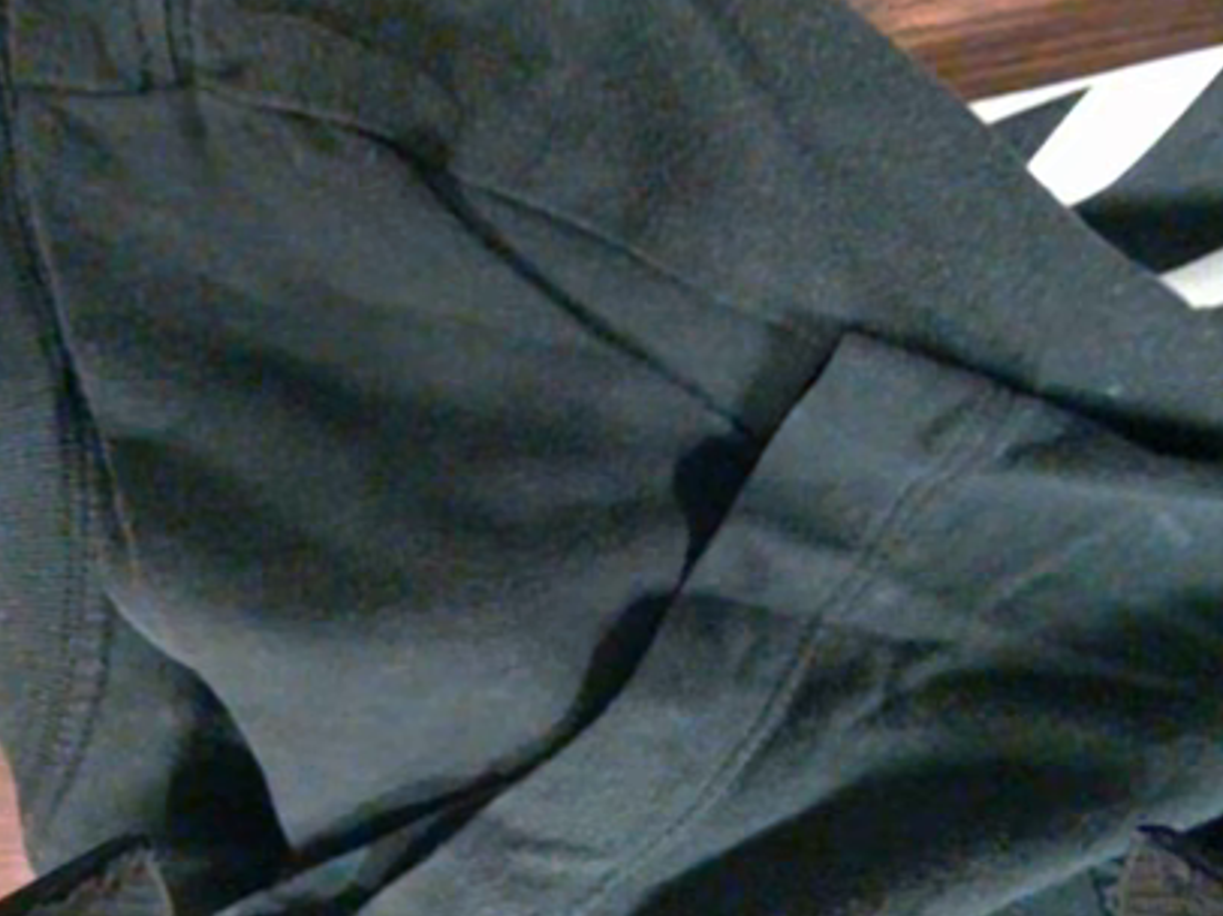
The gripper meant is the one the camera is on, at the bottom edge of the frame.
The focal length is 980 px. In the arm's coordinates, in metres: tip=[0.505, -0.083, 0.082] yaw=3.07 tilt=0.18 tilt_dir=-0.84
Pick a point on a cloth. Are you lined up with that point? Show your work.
Cloth: at (664, 540)
Going straight down, the gripper lands at: (686, 669)
Offset right in the image ~ -0.004 m
Offset up in the image ~ 0.016 m
Image right, in the arm's axes = (cos(yaw), sin(yaw)) = (cos(3.07), sin(3.07)) = (-0.997, 0.072)
Image up, in the arm's axes = (-sin(yaw), cos(yaw)) = (-0.072, -0.997)
Move = offset right * image right + offset up * image up = -0.004 * (-0.997, 0.072) + 0.016 * (-0.072, -0.997) = (0.003, -0.016) m
Target = tip + move = (0.505, -0.083) + (0.003, -0.016) = (0.508, -0.099) m
Length of the move = sqrt(0.003**2 + (-0.016)**2) = 0.016 m
Lined up (within 0.02 m)? 0.016 < 0.02, so yes
